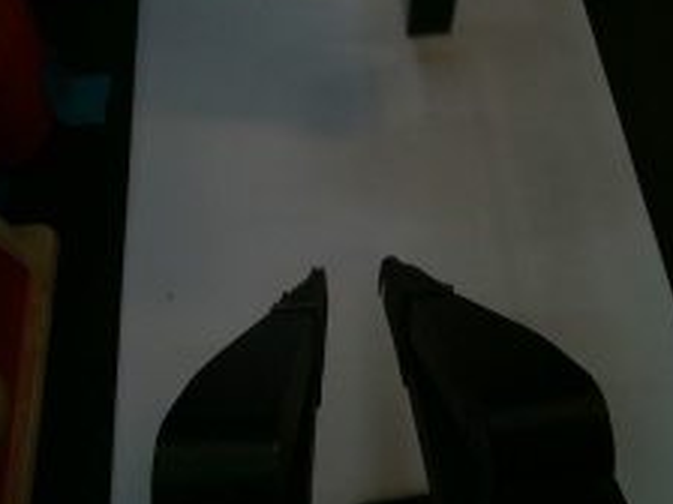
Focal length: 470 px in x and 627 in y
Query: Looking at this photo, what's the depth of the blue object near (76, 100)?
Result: 23.2 centimeters
